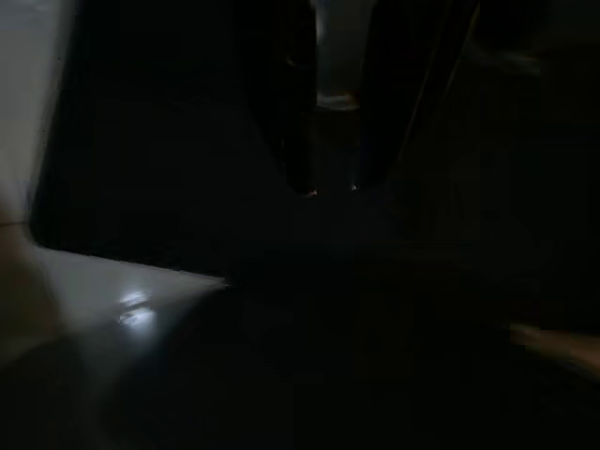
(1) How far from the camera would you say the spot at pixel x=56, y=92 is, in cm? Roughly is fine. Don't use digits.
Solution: fifty-nine centimetres
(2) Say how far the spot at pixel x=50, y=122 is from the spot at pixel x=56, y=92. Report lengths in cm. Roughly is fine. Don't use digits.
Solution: five centimetres
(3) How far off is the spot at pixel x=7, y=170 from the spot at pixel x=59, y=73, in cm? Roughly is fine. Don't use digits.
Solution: seventeen centimetres
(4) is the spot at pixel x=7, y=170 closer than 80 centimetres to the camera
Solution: yes
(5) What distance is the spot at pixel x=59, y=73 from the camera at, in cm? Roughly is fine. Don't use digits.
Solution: fifty-eight centimetres
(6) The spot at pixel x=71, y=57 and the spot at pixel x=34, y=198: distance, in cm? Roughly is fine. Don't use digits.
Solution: twenty-three centimetres
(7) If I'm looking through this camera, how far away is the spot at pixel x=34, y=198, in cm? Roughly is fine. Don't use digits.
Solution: fifty-nine centimetres
